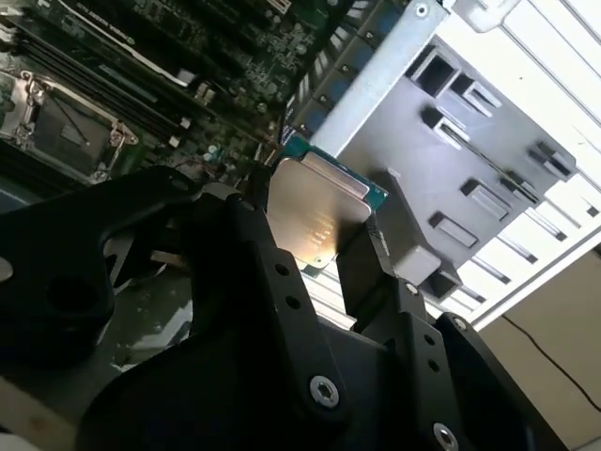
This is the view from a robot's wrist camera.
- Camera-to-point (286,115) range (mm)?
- 277 mm.
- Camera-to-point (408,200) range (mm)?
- 393 mm.
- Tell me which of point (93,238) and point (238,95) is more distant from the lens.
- Point (238,95).
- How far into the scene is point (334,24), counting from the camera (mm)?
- 289 mm.
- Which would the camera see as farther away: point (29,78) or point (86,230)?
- Point (29,78).
